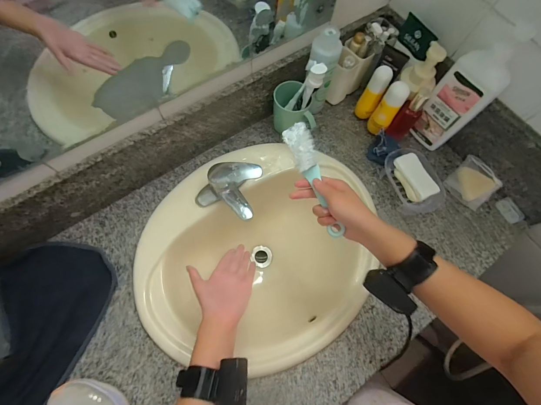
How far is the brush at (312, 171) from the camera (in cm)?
46.5
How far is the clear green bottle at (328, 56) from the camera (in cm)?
63.9
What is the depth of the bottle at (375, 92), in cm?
66.9
